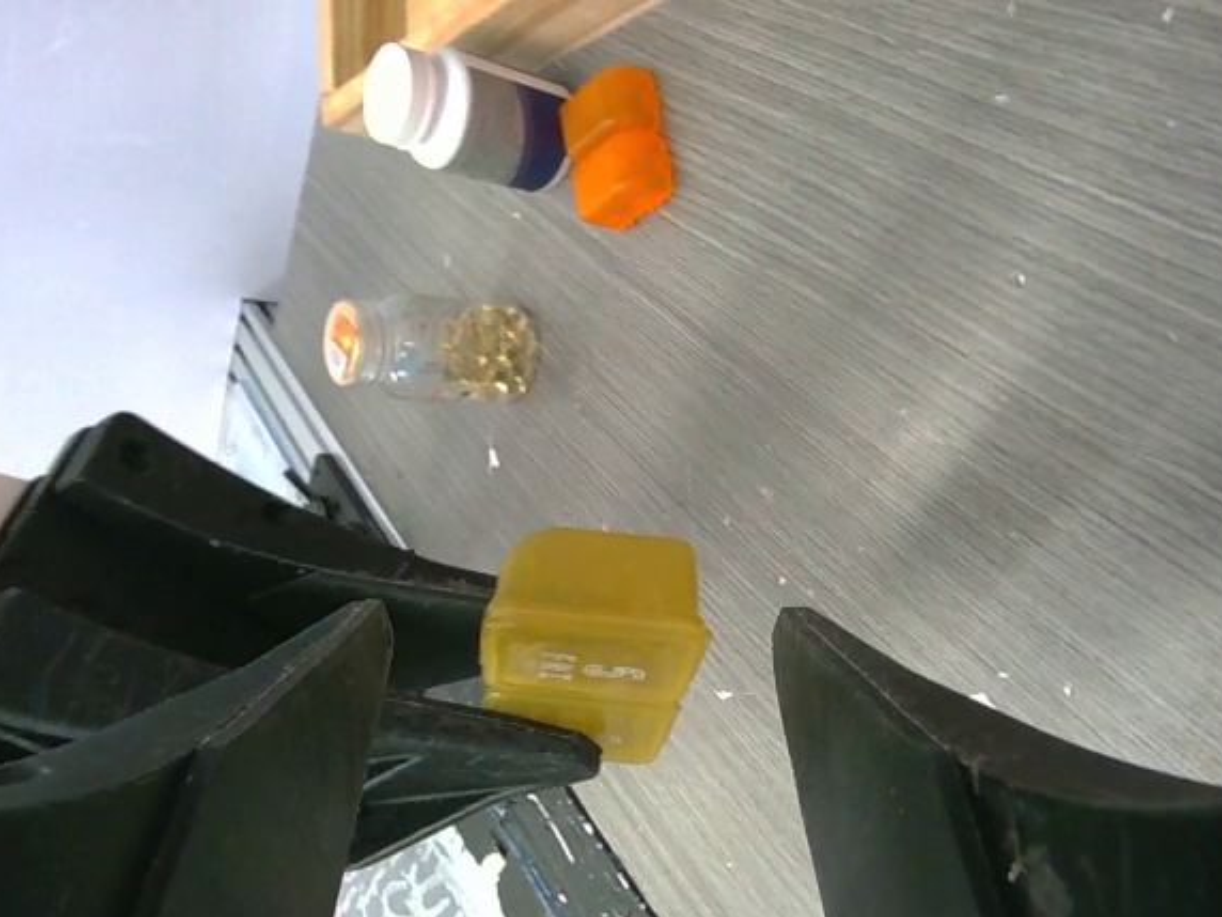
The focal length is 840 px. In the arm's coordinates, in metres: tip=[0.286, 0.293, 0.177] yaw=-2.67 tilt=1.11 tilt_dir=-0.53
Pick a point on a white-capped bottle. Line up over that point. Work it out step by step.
White-capped bottle: pixel (464, 112)
Where the gripper would land: (594, 621)
Error right in the image ≈ -0.185 m
Error up in the image ≈ 0.185 m
Image right, in the arm's axes = (cos(yaw), sin(yaw)) = (cos(-2.67), sin(-2.67)) = (-0.891, -0.454)
Image up, in the arm's axes = (-sin(yaw), cos(yaw)) = (0.454, -0.891)
Move = error right × image right + error up × image up = -0.185 × (-0.891, -0.454) + 0.185 × (0.454, -0.891) = (0.249, -0.081) m
Target = tip + move = (0.286, 0.293) + (0.249, -0.081) = (0.535, 0.212) m
Distance to move = √(0.249² + (-0.081)²) = 0.262 m
Lined up to begin with (within 0.02 m)? 0.262 ≥ 0.02, so no
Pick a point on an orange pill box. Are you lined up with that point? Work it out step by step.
Orange pill box: pixel (622, 146)
Where the gripper would land: (594, 621)
Error right in the image ≈ -0.135 m (as if seen from straight overhead; perspective puts the point's pixel right of the landing spot)
Error up in the image ≈ 0.167 m
Image right, in the arm's axes = (cos(yaw), sin(yaw)) = (cos(-2.67), sin(-2.67)) = (-0.891, -0.454)
Image up, in the arm's axes = (-sin(yaw), cos(yaw)) = (0.454, -0.891)
Move = error right × image right + error up × image up = -0.135 × (-0.891, -0.454) + 0.167 × (0.454, -0.891) = (0.196, -0.088) m
Target = tip + move = (0.286, 0.293) + (0.196, -0.088) = (0.482, 0.205) m
Distance to move = √(0.196² + (-0.088)²) = 0.215 m
Lined up (within 0.02 m)? 0.215 ≥ 0.02, so no
